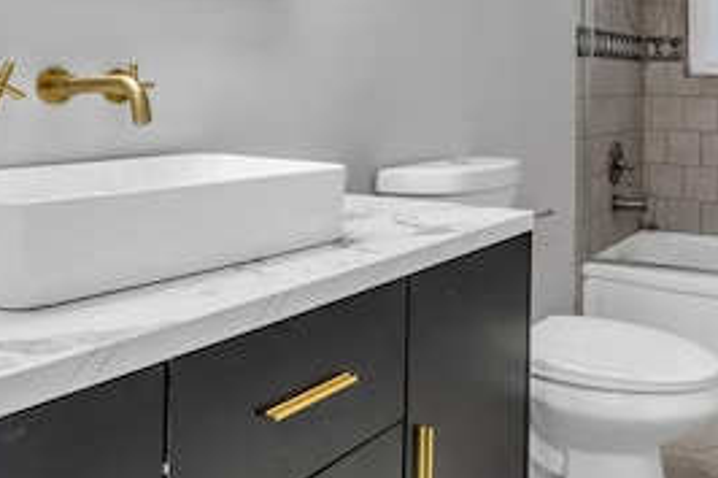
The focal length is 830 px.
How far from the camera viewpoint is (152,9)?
4.80 ft

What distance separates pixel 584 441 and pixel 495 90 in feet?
3.48

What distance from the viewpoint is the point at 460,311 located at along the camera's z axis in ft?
4.39

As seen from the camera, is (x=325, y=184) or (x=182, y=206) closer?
(x=182, y=206)

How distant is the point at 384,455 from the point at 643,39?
288 cm

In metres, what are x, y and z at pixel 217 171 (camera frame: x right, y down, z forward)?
(-0.24, -0.12, 1.49)

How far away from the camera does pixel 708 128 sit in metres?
3.46

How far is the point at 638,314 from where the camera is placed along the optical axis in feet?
9.82

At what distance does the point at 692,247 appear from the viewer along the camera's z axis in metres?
3.46

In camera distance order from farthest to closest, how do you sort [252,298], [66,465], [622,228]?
[622,228]
[252,298]
[66,465]

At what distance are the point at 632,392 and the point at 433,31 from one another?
1.03m

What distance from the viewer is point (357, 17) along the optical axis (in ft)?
6.18

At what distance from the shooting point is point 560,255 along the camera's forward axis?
2.90m

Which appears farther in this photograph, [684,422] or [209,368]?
[684,422]

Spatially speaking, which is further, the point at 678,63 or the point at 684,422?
the point at 678,63

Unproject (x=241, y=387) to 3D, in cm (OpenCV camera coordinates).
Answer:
(-12, 16, 98)

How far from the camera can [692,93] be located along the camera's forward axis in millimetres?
3482

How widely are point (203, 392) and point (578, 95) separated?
236 cm

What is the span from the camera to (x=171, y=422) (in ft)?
2.99

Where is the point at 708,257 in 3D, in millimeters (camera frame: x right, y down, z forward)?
(1506, 86, 3424)

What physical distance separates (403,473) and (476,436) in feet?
0.67

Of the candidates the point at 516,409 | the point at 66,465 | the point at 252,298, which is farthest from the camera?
the point at 516,409

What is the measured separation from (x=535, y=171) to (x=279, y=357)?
1.85 meters
